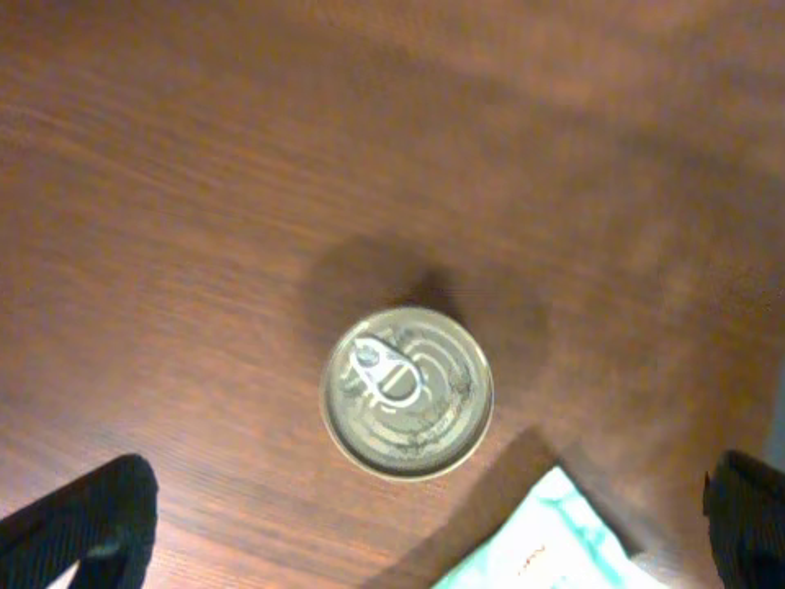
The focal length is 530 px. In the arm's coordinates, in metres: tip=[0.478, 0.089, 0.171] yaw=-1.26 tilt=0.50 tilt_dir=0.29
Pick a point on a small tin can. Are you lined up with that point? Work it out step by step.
Small tin can: at (406, 382)
Spot straight below the gripper: (443, 385)
Offset right in the picture ≈ -0.017 m
Offset up in the picture ≈ 0.001 m
Picture right, in the arm's axes = (cos(yaw), sin(yaw)) = (cos(-1.26), sin(-1.26)) = (0.306, -0.952)
Picture up, in the arm's axes = (-sin(yaw), cos(yaw)) = (0.952, 0.306)
Move = offset right × picture right + offset up × picture up = -0.017 × (0.306, -0.952) + 0.001 × (0.952, 0.306) = (-0.004, 0.016) m
Goal = tip + move = (0.478, 0.089) + (-0.004, 0.016) = (0.474, 0.105) m
Length of the move = √((-0.004)² + 0.016²) = 0.016 m
Lined up (within 0.02 m)? 0.016 < 0.02, so yes
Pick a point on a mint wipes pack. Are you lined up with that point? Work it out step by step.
Mint wipes pack: at (555, 548)
Spot straight below the gripper: (443, 385)
Offset right in the picture ≈ 0.052 m
Offset up in the picture ≈ -0.077 m
Picture right, in the arm's axes = (cos(yaw), sin(yaw)) = (cos(-1.26), sin(-1.26)) = (0.306, -0.952)
Picture up, in the arm's axes = (-sin(yaw), cos(yaw)) = (0.952, 0.306)
Move = offset right × picture right + offset up × picture up = 0.052 × (0.306, -0.952) + (-0.077) × (0.952, 0.306) = (-0.057, -0.073) m
Goal = tip + move = (0.478, 0.089) + (-0.057, -0.073) = (0.421, 0.016) m
Length of the move = √((-0.057)² + (-0.073)²) = 0.093 m
Lined up (within 0.02 m)? 0.093 ≥ 0.02, so no
